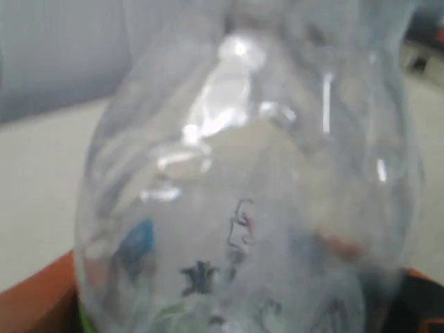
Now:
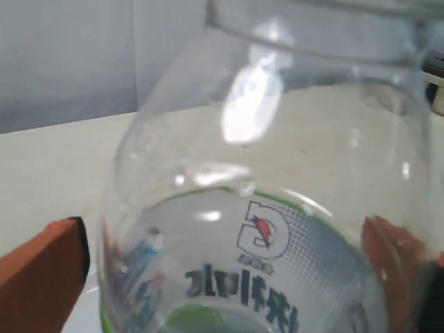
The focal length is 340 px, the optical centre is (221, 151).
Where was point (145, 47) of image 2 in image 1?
[139, 25]
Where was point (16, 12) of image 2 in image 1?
[14, 13]
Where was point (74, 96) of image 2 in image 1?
[77, 78]
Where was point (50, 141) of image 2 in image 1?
[61, 132]
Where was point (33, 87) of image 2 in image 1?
[39, 75]
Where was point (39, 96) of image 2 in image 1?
[46, 83]
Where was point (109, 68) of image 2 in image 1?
[107, 49]
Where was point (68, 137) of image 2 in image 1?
[76, 126]
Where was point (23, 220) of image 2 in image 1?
[49, 215]
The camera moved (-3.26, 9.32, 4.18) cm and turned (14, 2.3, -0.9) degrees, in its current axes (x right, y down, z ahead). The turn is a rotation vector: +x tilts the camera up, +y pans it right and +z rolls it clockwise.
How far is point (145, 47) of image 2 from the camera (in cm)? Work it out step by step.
Same point in image 1: (139, 25)
Lens distortion: small
With the camera's turn undone = (139, 25) rotated by (-14, -2.3, 0.9) degrees = (131, 111)
Disparity in y = 111 - 47 = 64 px
Pixels from centre = 111 - 151 = -40 px
Depth = (focal length * move down - pixels from centre * move ahead) / disparity = (340 * 9.32 - (-40) * 4.18) / 64 = (3168.8 - (-167.2)) / 64 = 3336 / 64 = 52.1 cm
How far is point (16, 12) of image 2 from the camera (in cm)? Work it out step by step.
Same point in image 1: (14, 13)
Lens distortion: small
With the camera's turn undone = (14, 13) rotated by (-14, -2.3, 0.9) degrees = (11, 97)
Disparity in y = 97 - 12 = 85 px
Pixels from centre = 97 - 151 = -54 px
Depth = (focal length * move down - pixels from centre * move ahead) / disparity = (340 * 9.32 - (-54) * 4.18) / 85 = (3168.8 - (-225.72)) / 85 = 3394.52 / 85 = 39.9 cm
